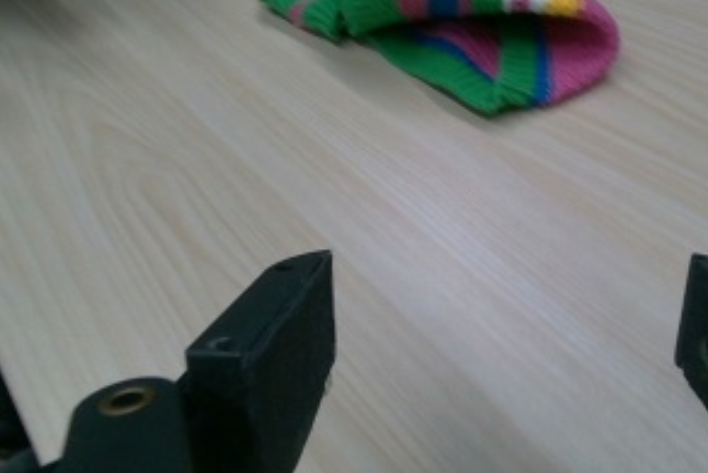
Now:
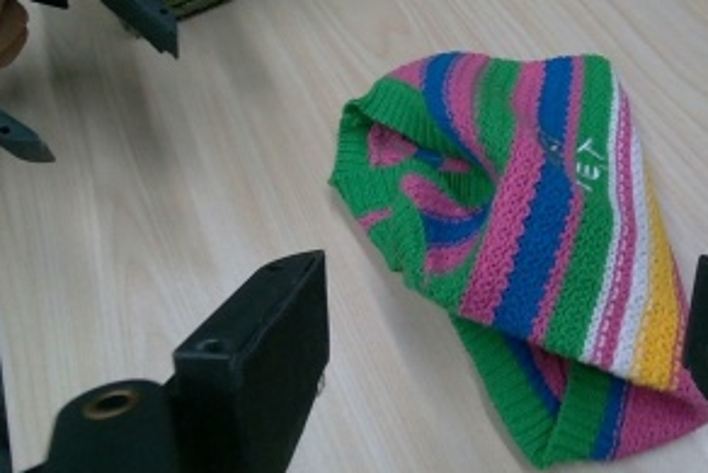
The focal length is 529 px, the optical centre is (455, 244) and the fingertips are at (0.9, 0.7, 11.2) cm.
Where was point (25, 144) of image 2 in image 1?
out of view
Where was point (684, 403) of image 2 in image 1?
[595, 28]
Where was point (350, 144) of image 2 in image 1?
out of view
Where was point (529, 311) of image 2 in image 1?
out of view
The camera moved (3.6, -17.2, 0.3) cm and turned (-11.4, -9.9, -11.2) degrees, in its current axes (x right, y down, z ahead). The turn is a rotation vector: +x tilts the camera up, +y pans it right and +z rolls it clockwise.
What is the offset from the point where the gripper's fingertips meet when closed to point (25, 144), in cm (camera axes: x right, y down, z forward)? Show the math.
Same point in image 1: out of view, so can't triangulate
Depth ≈ 21.0 cm
Right of the camera ≈ -17.3 cm
Down from the camera ≈ -4.0 cm
Offset = (right, down, depth) − fingertips = (-17.3, -4.0, 21.0) − (0.9, 0.7, 11.2) = (-18.2, -4.7, 9.8) cm
Between the fingers? no
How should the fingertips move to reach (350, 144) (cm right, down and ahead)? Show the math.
Same point in image 1: out of view, so can't triangulate
Depth ≈ 27.1 cm
Right of the camera = (x − centre x) × depth / focal length = (350 − 455) × 27.1 / 529 = -5.4 cm
Down from the camera = (y − centre y) × depth / focal length = (144 − 244) × 27.1 / 529 = -5.1 cm
Offset = (right, down, depth) − fingertips = (-5.4, -5.1, 27.1) − (0.9, 0.7, 11.2) = (-6.3, -5.8, 15.9) cm
Between the fingers? no
